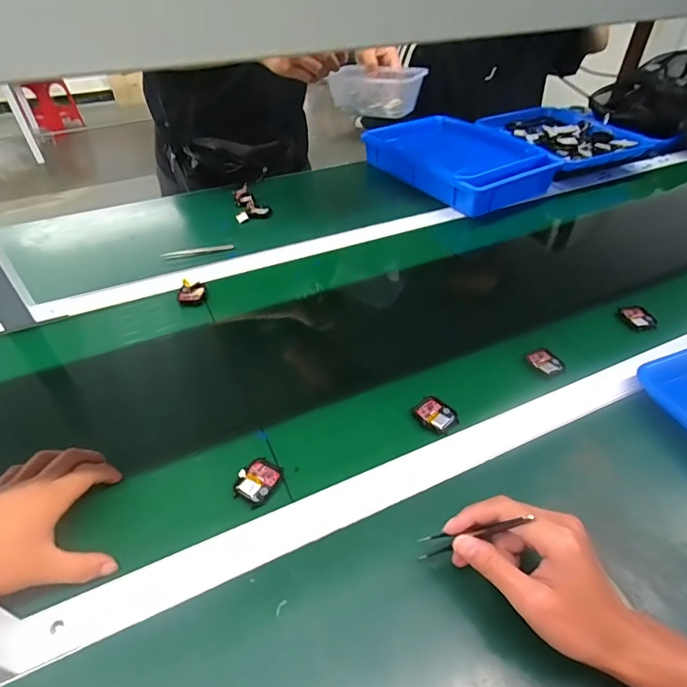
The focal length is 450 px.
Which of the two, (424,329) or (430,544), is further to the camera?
(424,329)

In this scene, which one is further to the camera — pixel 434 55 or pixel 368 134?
pixel 434 55

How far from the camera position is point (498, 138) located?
1.012m

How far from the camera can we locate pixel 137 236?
2.664ft

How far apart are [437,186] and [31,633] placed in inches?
32.91

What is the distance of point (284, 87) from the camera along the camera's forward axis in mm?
909

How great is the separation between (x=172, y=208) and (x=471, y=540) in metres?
0.789

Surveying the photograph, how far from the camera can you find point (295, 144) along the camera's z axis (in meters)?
1.017

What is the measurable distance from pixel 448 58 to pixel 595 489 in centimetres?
106.7

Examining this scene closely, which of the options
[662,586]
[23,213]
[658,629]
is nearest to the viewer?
[658,629]

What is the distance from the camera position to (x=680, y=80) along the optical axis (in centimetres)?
106.5

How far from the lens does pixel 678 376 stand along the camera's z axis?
515mm

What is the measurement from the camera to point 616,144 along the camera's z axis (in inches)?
37.70

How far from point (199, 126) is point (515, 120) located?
753mm

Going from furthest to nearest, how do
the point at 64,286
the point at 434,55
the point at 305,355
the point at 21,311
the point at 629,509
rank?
the point at 305,355 → the point at 434,55 → the point at 64,286 → the point at 21,311 → the point at 629,509

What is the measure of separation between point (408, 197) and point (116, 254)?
562 mm

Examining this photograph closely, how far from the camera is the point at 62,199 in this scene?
7.157ft

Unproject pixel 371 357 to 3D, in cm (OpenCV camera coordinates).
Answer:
(8.3, 4.1, 130.9)

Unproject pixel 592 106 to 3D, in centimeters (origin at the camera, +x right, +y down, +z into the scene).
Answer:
(62.7, -59.6, 112.4)

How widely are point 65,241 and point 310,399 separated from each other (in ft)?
2.625

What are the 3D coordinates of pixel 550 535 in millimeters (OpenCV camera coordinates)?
(144, 134, 310)

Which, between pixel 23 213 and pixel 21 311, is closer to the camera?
pixel 21 311

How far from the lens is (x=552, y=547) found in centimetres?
30.9
